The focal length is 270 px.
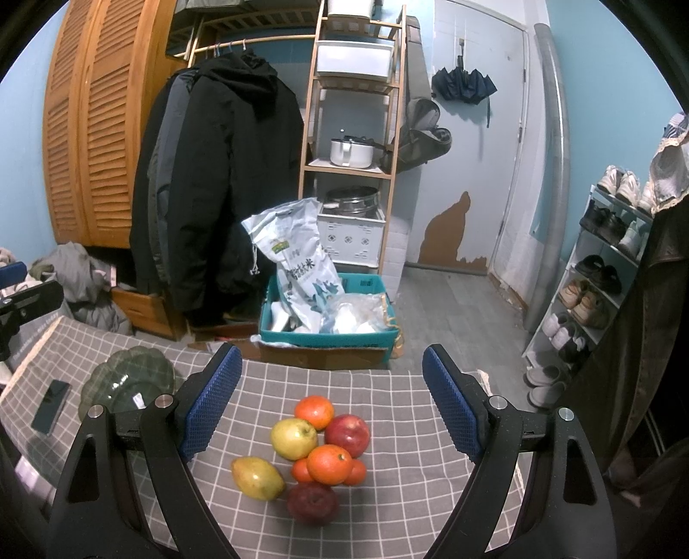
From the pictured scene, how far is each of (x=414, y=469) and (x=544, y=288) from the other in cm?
132.6

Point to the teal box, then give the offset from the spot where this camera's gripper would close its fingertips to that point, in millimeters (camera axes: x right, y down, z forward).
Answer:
(327, 339), offset (-14, 114, 510)

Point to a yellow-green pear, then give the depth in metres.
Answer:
[294,437], 0.322 metres

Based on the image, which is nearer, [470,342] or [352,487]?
[352,487]

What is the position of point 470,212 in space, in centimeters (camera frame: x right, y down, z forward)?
(92.4, -44.2, 157.9)

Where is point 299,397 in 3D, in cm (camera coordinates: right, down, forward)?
(-6.2, 22.0, 45.5)

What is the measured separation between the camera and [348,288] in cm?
86.6

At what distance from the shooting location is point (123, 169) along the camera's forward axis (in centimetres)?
61.7

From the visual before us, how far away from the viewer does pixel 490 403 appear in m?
0.07

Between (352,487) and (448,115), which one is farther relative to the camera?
(448,115)

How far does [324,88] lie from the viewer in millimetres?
850

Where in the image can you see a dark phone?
(52, 406)

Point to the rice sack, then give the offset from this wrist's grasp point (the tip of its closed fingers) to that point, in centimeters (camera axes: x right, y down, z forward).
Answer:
[297,262], offset (-9.7, -7.8, 58.1)

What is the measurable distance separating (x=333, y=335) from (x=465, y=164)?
1.43m

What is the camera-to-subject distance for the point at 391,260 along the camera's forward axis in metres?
1.27

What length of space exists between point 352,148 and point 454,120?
1.01 meters

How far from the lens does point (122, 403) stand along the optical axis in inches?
14.10

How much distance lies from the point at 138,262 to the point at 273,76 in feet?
2.41

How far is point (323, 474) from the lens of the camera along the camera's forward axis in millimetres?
276

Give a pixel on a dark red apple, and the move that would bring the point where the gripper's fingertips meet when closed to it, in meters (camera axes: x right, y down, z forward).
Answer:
(312, 501), offset (-0.027, 0.248, 0.119)

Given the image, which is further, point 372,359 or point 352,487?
point 372,359

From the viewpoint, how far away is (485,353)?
42.85 inches
